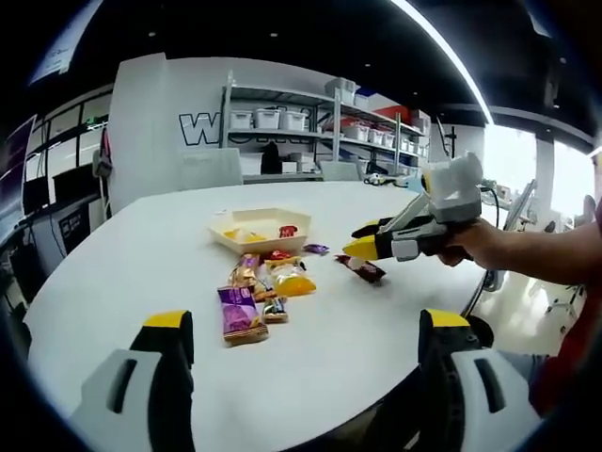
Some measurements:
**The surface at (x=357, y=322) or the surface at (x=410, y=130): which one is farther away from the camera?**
surface at (x=410, y=130)

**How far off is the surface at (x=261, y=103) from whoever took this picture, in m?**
2.43

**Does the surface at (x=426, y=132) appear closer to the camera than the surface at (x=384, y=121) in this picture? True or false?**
False.

